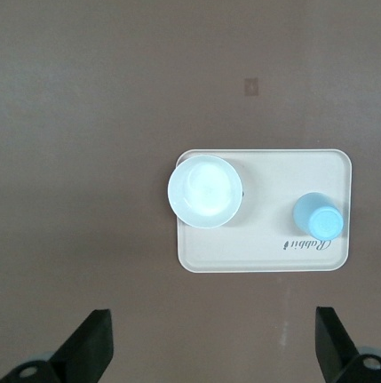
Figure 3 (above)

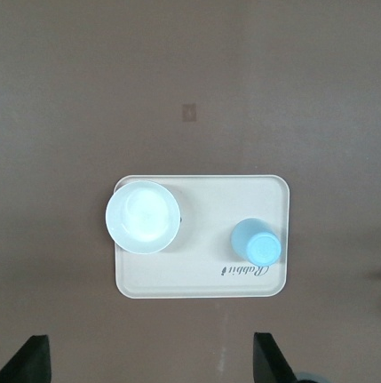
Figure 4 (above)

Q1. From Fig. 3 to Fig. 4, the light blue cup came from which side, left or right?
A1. right

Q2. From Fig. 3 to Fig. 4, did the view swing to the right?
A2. yes

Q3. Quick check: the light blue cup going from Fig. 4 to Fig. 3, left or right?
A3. right

